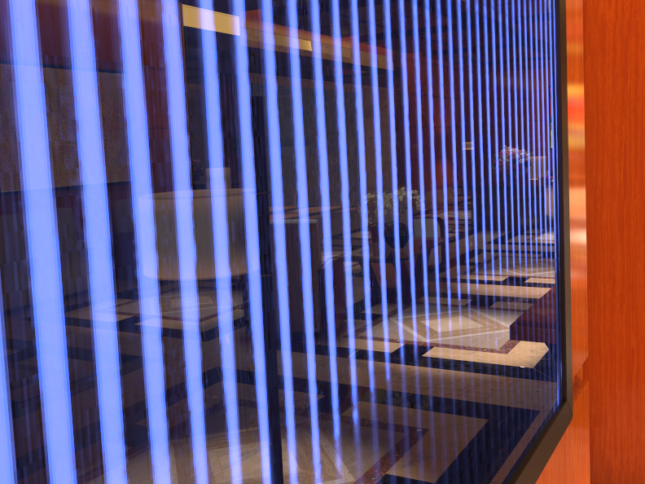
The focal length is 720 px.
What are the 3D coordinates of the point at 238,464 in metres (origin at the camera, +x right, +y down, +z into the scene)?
(-0.04, 0.11, 0.37)

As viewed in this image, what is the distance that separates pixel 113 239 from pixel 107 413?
69 millimetres

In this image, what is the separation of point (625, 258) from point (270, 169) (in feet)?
9.17

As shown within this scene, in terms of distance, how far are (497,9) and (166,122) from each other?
0.51m

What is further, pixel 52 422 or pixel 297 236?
pixel 297 236

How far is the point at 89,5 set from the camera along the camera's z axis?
0.91 ft

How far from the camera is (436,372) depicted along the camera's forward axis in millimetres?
599

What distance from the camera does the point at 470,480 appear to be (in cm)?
68

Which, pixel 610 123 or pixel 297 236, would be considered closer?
pixel 297 236

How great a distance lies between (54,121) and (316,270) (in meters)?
0.20

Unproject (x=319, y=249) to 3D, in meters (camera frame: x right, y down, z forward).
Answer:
(0.00, 0.00, 0.43)

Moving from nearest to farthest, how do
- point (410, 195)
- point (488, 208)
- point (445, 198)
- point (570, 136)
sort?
1. point (410, 195)
2. point (445, 198)
3. point (488, 208)
4. point (570, 136)

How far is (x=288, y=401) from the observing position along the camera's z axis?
41cm

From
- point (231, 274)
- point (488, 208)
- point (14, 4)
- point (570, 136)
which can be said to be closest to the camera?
point (14, 4)

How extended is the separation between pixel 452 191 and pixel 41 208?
1.37 ft

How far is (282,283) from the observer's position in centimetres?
40

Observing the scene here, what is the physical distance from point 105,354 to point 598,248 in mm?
2905

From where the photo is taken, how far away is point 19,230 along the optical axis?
0.26 metres

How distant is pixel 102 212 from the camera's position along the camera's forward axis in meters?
0.29

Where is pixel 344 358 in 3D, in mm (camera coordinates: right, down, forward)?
(14, 73, 461)

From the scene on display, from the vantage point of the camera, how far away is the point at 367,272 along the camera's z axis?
49 centimetres

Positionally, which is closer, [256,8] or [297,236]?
[256,8]

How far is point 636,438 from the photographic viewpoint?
2.96m
